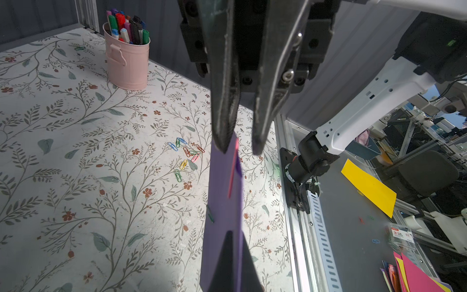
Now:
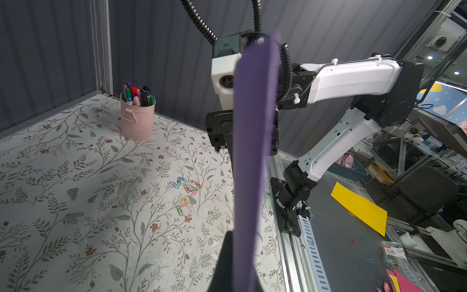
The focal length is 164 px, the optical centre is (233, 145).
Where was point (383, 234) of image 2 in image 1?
[390, 216]
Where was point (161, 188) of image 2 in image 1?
[157, 148]
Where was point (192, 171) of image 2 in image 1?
[193, 132]
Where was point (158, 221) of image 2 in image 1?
[152, 185]
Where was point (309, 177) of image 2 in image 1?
[329, 151]
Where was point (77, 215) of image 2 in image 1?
[51, 172]
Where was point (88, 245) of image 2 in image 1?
[66, 208]
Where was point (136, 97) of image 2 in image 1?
[124, 29]
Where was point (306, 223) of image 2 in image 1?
[314, 199]
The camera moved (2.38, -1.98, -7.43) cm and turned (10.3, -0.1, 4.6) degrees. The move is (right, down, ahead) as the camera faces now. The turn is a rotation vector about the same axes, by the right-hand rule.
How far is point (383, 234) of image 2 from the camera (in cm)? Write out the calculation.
Match in image 1: (390, 216)
Lens distortion: small, but non-square pixels can throw off triangulation
Depth by eye ≈ 60.8 cm
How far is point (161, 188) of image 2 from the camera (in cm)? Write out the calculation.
Match in image 1: (157, 148)
Lens distortion: small
Without the rotation = (157, 148) rotated by (-10.3, 0.1, -4.6) degrees = (157, 184)
Shift in x = 157 - 161 = -4 px, too small to triangulate
Depth by eye ≈ 43.3 cm
